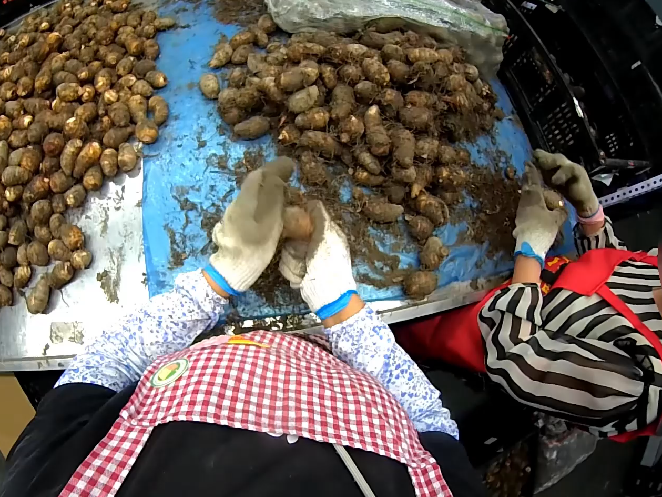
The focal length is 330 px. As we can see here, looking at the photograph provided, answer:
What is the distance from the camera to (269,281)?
0.51 m

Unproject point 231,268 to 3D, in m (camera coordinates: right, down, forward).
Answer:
(-0.110, 0.022, 0.347)

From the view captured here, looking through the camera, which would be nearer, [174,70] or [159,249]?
[159,249]

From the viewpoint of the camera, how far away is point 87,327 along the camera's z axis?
0.42 metres

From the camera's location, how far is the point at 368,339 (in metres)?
0.36

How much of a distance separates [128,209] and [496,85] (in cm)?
99.1

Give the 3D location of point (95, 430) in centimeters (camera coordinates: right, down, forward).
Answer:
(-14.7, 11.6, 14.2)

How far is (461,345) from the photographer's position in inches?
24.82

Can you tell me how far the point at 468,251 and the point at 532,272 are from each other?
0.19 metres

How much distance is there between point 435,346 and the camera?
0.71 meters

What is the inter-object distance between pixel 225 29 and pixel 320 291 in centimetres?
65.3

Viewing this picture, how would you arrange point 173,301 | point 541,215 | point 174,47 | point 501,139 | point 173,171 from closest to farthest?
point 173,301 → point 541,215 → point 173,171 → point 174,47 → point 501,139

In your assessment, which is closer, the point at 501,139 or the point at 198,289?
the point at 198,289

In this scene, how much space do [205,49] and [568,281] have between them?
33.32 inches

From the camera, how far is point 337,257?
0.37m

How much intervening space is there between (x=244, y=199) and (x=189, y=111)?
0.34 m

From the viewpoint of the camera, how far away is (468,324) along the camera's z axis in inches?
24.44

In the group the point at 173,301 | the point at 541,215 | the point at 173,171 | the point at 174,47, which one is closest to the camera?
the point at 173,301

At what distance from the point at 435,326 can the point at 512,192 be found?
36.7 cm

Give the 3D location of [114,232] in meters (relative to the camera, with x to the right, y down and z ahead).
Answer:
(-0.370, -0.034, 0.471)

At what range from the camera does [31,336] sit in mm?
382

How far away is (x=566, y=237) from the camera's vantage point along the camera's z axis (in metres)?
0.77
